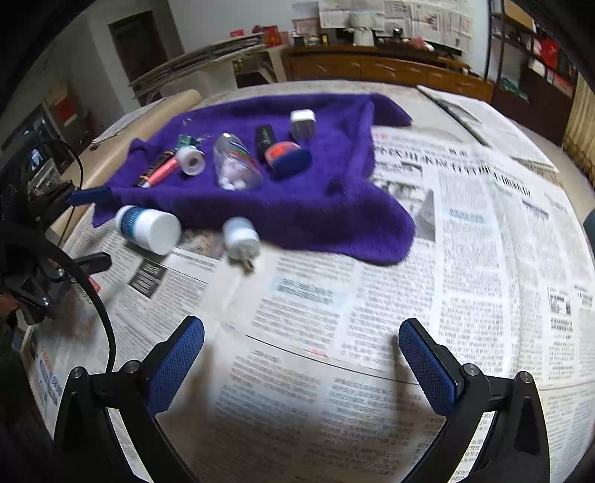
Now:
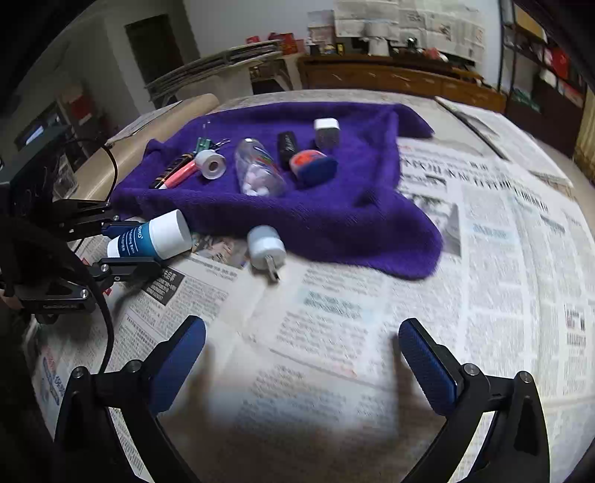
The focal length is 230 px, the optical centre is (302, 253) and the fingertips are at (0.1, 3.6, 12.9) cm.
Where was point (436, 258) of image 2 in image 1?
[408, 243]
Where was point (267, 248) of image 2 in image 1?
[242, 238]
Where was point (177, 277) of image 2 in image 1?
[160, 271]
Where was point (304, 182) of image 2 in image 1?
[278, 174]
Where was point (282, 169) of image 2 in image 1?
[258, 162]
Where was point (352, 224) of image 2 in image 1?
[323, 213]
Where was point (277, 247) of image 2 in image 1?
[251, 237]
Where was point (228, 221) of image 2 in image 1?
[208, 215]
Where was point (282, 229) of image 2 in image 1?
[256, 220]
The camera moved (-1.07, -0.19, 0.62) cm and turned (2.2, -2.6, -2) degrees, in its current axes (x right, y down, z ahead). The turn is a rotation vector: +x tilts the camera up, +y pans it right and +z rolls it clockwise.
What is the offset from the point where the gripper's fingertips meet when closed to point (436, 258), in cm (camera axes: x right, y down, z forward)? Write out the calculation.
Match in image 1: (408, 243)
Lens distortion: too large to triangulate
Depth ~ 13.3 cm
Right of the camera ~ 8.9 cm
Down from the camera ~ 0.3 cm
From the fingertips = (right, down, depth) - fingertips = (8.9, 0.3, 13.3) - (0.1, 3.6, 12.9) = (8.8, -3.3, 0.4) cm
Is that point where the fingertips would close? no
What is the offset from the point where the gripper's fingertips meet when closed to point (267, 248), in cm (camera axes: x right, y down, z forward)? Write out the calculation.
Match in image 1: (242, 238)
Lens distortion: too large to triangulate
Depth ~ 13.8 cm
Right of the camera = (x - centre x) * depth / focal length = (267 - 302) * 13.8 / 230 = -2.1 cm
Down from the camera = (y - centre y) * depth / focal length = (248 - 253) * 13.8 / 230 = -0.3 cm
From the fingertips = (right, down, depth) - fingertips = (-2.1, -0.3, 13.8) - (0.1, 3.6, 12.9) = (-2.2, -3.9, 0.9) cm
Is that point where the fingertips would close? no
